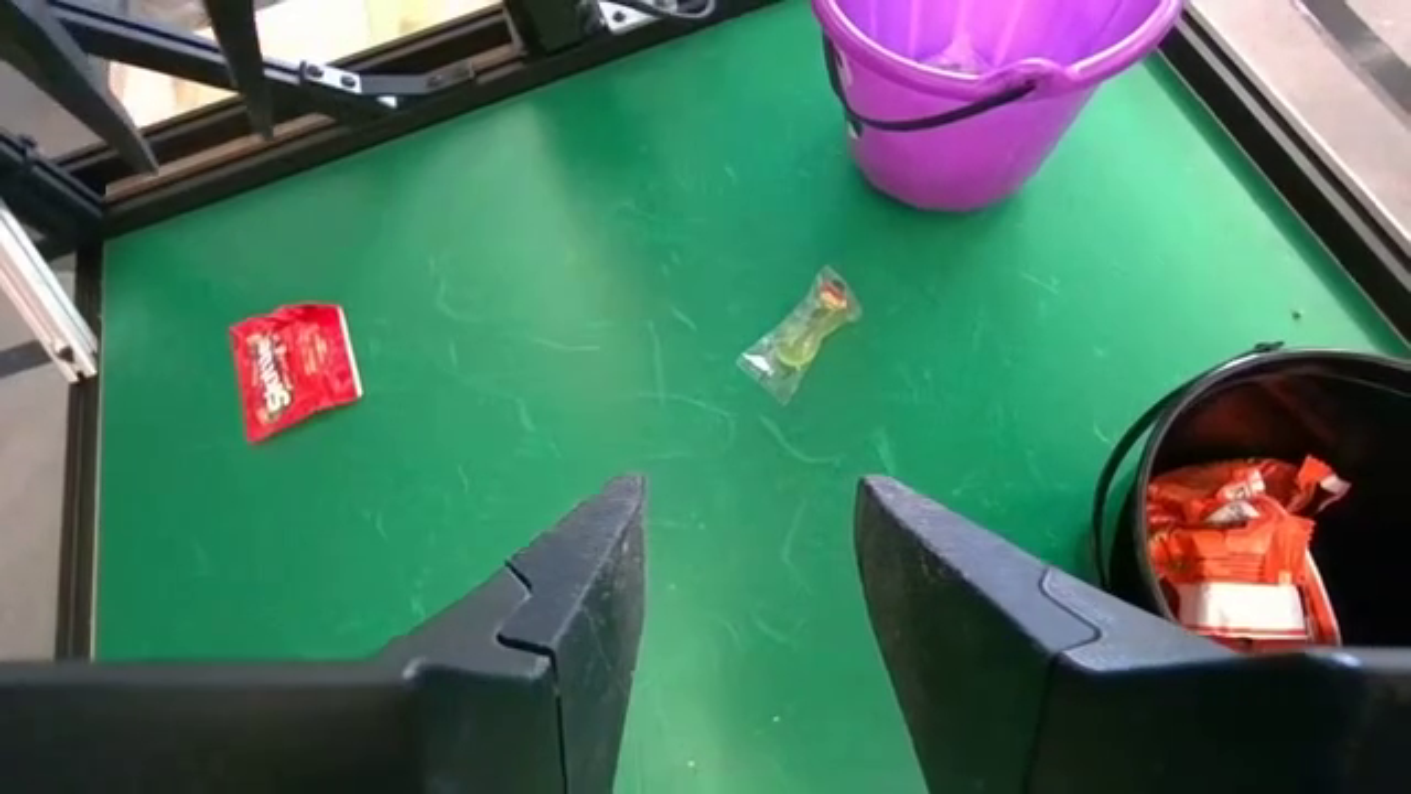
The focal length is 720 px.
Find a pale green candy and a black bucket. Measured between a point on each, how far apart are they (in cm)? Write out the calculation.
Pale green candy: pixel (799, 334), depth ≈ 40.9 cm
Black bucket: pixel (1257, 519), depth ≈ 28.0 cm
Gap in the image plane ≈ 18.3 cm
Depth gap = 40.9 − 28.0 = 12.9 cm
Total distance = √(gap in the image plane² + depth gap²) = √(18.3² + 12.9²) = 22.4 cm
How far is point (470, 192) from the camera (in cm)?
48.4
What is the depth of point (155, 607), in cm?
39.9
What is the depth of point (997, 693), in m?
0.07
